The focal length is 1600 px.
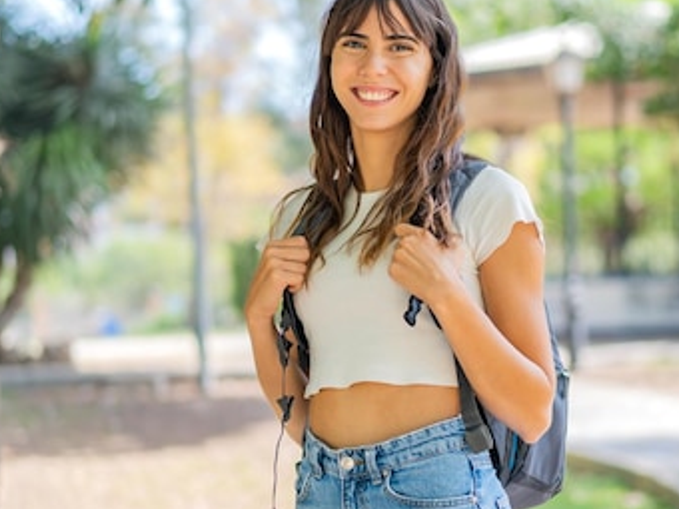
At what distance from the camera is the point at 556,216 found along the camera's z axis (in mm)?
30475

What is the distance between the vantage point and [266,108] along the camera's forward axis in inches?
1820

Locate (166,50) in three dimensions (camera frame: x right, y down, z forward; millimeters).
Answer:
(-4619, -5453, 43399)

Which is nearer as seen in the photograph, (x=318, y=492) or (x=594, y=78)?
(x=318, y=492)

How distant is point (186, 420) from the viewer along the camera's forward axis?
564 inches

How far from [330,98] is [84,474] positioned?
8.84 meters

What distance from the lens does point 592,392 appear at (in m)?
15.2

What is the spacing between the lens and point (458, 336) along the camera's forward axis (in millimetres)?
2471

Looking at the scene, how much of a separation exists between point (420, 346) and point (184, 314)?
28851 millimetres

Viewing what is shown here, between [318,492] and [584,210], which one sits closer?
[318,492]

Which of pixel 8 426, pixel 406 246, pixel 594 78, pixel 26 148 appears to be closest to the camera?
pixel 406 246

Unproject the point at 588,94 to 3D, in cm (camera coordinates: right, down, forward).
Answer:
(400, -257, 2568)

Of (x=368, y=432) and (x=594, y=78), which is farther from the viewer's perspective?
(x=594, y=78)

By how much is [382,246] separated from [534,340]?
0.95 feet

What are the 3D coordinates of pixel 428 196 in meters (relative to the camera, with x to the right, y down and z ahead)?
(0.14, -0.09, 2.58)

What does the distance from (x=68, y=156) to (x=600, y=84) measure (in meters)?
8.95

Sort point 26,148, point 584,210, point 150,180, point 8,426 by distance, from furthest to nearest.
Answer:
point 150,180, point 584,210, point 26,148, point 8,426

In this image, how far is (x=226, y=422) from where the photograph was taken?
46.4 feet

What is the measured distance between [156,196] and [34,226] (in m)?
19.5

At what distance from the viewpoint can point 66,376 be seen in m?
18.0

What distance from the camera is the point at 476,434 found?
8.28ft

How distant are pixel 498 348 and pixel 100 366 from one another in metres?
18.3

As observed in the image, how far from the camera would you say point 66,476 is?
11144 mm
